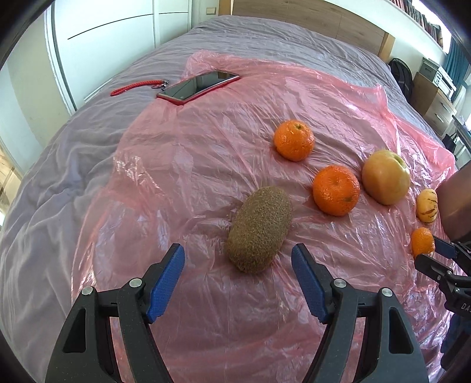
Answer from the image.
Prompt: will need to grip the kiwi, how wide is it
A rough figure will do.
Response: 4 cm

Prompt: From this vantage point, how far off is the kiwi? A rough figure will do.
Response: 12 cm

